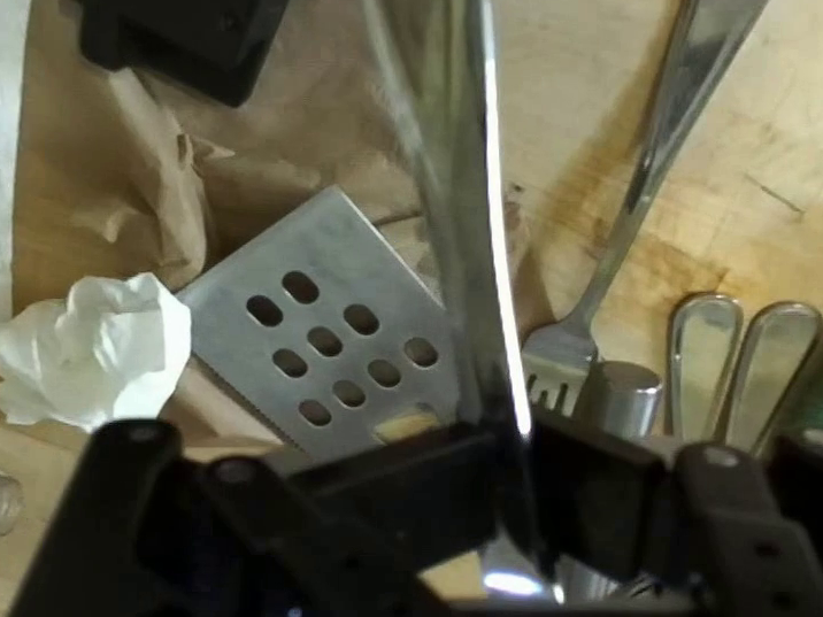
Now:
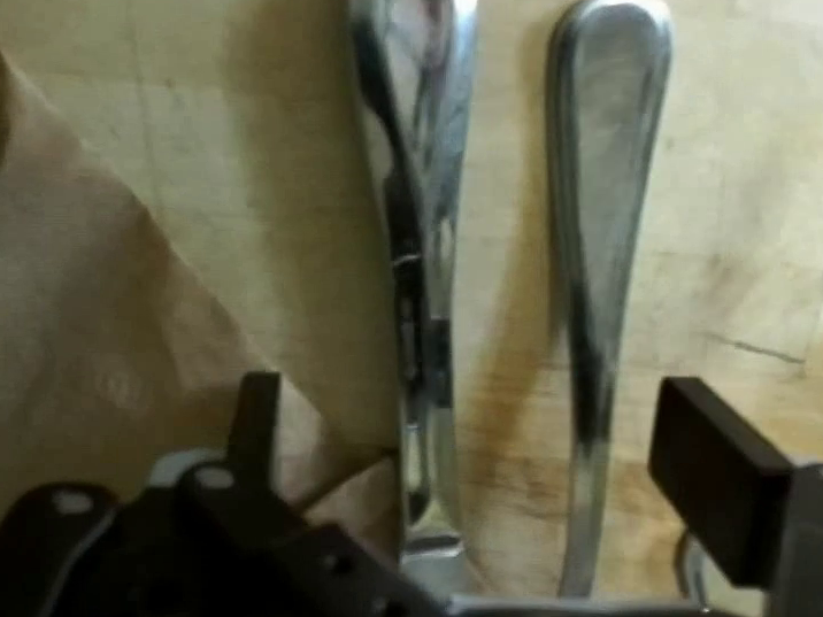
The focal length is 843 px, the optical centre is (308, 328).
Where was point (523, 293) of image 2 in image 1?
[634, 112]
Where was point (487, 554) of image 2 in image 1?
[551, 271]
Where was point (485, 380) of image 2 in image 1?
[588, 159]
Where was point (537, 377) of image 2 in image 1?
[617, 168]
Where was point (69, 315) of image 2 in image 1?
[355, 44]
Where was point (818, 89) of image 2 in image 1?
out of view
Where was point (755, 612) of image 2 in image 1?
[706, 363]
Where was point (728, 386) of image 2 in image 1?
[747, 214]
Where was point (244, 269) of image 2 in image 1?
hidden
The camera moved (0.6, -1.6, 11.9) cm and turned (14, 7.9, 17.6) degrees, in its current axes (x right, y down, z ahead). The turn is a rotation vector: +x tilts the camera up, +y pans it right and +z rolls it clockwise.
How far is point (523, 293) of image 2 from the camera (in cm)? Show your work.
In image 1: (634, 112)
Lens distortion: small
Without the rotation = (634, 112) rotated by (-14, -7.9, -17.6) degrees = (454, 260)
Disparity in x = 454 - 523 = -69 px
Pixels from centre = 454 - 308 = 146 px
Depth = (focal length * move right - pixels from centre * move ahead) / disparity = (843 * 0.6 - 146 * 11.9) / (-69) = (505.8 - 1737.4) / (-69) = -1231.6 / (-69) = 17.8 cm
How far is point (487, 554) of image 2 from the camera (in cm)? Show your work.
In image 1: (551, 271)
Lens distortion: small
Without the rotation = (551, 271) rotated by (-14, -7.9, -17.6) degrees = (435, 422)
Disparity in y = 422 - 554 = -132 px
Pixels from centre = 422 - 328 = 94 px
Depth = (focal length * move down - pixels from centre * move ahead) / disparity = (843 * (-1.6) - 94 * 11.9) / (-132) = (-1348.8 - 1118.6) / (-132) = -2467.4 / (-132) = 18.7 cm
